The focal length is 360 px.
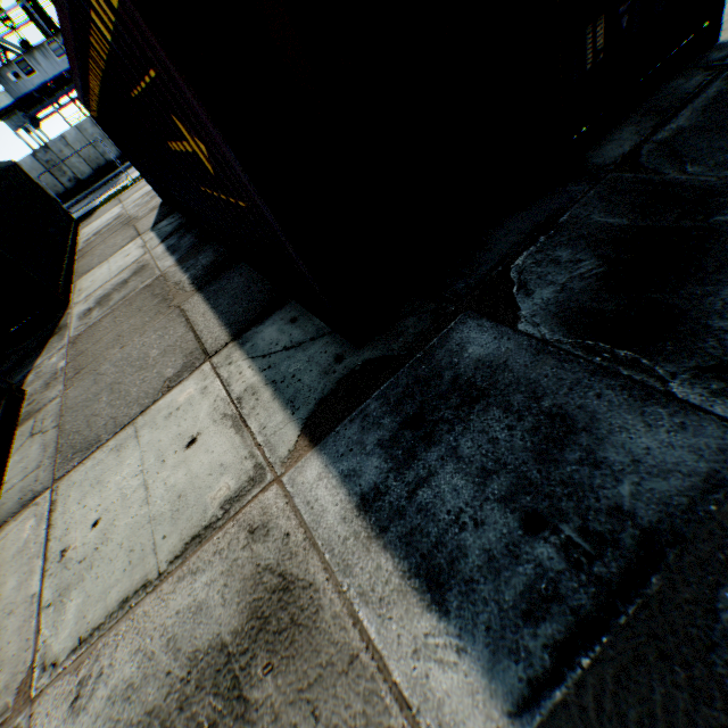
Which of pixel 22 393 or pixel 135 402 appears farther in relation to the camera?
pixel 22 393

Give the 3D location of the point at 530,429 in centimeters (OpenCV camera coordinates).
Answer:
(98, 39, 215)

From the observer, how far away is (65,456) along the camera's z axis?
4.16 m

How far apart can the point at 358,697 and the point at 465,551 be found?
82cm

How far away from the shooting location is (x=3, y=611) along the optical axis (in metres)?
2.99

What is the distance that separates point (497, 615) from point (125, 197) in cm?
2034

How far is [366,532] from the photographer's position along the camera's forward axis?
216 cm

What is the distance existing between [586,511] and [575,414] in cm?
55

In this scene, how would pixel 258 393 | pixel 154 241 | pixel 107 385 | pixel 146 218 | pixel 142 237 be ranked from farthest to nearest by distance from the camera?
pixel 146 218 → pixel 142 237 → pixel 154 241 → pixel 107 385 → pixel 258 393

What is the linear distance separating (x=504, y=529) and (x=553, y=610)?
1.23 ft

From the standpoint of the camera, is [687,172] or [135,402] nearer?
[687,172]

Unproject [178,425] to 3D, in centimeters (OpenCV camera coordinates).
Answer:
(-186, 62, 363)

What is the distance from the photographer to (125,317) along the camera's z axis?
626 cm

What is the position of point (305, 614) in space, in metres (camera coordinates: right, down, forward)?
(-0.32, 1.39, 2.01)

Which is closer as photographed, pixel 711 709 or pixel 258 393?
pixel 711 709

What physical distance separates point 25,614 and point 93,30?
4.71 metres

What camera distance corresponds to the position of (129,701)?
2.11m

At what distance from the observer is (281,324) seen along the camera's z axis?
403 centimetres

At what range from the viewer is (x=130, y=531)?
2975 mm

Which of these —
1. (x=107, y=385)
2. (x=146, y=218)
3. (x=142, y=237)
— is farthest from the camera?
(x=146, y=218)

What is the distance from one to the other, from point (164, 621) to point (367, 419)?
1.84 m

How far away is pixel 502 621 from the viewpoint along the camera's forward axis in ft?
5.41

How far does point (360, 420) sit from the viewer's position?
2.72 m
